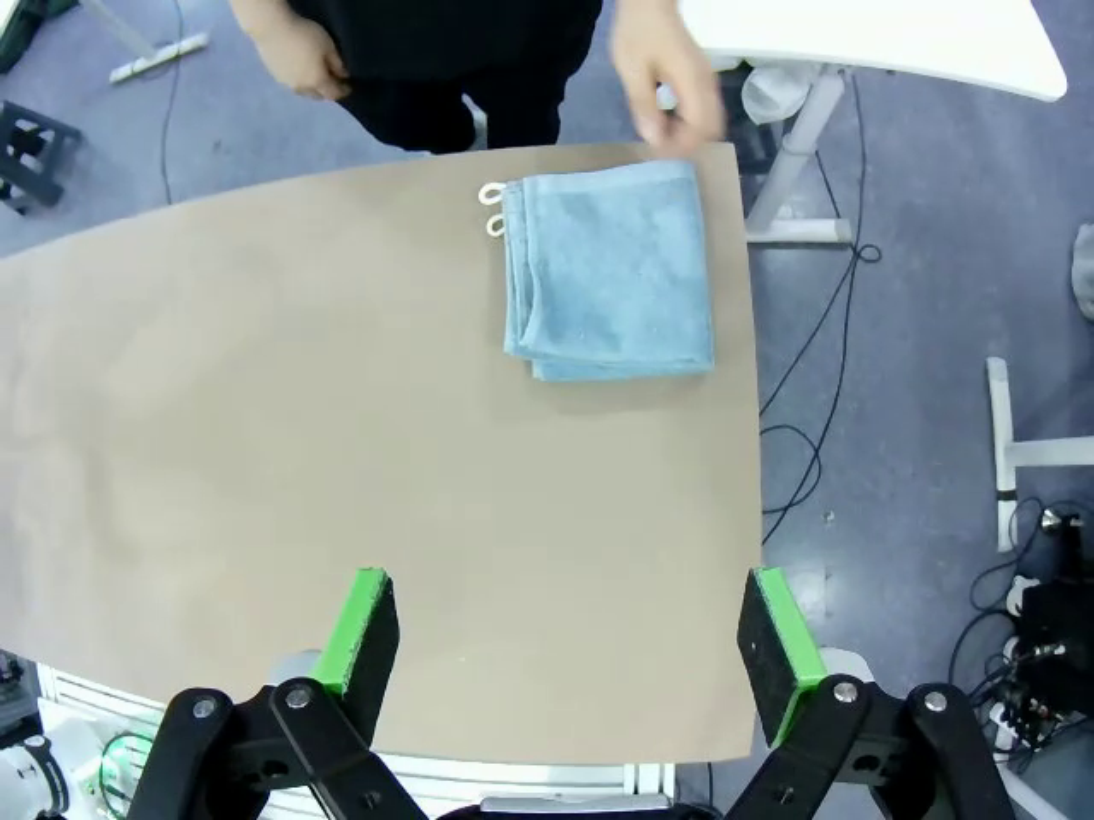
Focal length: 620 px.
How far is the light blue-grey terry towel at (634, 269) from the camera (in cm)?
55.8
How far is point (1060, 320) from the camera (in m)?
1.319
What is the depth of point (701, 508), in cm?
53.4
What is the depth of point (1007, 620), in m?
1.282
